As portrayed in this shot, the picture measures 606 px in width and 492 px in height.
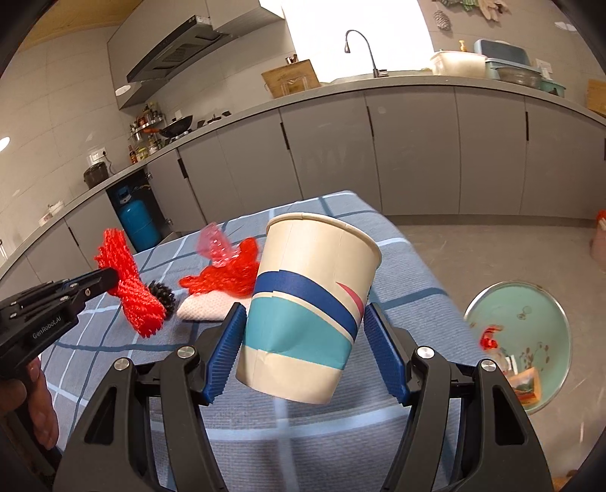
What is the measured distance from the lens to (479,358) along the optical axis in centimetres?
13.6

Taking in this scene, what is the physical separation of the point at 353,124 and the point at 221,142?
760mm

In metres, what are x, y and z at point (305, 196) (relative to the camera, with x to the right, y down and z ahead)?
(0.011, -0.290, 1.262)

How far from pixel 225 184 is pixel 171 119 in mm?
1280

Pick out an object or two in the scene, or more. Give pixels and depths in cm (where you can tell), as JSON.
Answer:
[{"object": "red plastic bag", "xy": [227, 273], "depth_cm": 26.2}, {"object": "pale green bin", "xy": [527, 322]}, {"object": "paper cup", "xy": [307, 303], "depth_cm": 9.7}]

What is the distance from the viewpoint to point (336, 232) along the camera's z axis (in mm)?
108

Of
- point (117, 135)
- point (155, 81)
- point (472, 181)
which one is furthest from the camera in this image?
point (117, 135)

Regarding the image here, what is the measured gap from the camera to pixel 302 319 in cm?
9.5

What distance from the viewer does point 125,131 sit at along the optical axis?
1.624m

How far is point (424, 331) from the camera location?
17.7 centimetres

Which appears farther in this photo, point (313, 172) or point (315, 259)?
point (313, 172)

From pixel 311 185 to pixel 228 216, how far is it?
0.660 metres

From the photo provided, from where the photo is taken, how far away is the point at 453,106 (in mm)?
724

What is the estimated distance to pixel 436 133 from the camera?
2.734 feet

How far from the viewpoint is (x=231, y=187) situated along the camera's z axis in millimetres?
1382

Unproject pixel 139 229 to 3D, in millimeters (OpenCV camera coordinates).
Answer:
(-1342, -160, 1571)

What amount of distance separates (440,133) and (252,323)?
1.112 metres

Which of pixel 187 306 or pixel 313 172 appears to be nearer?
pixel 187 306
